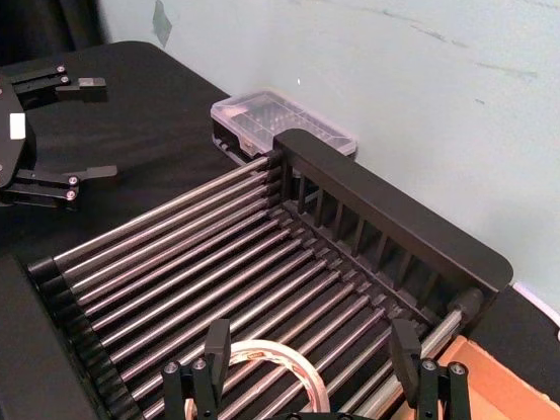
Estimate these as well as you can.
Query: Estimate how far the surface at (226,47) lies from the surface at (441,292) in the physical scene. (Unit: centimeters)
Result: Estimated: 44.0 cm.
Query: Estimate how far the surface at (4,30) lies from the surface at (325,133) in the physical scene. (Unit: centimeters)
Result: Estimated: 82.8 cm.
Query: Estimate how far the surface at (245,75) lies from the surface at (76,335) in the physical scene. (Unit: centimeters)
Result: Estimated: 38.9 cm.
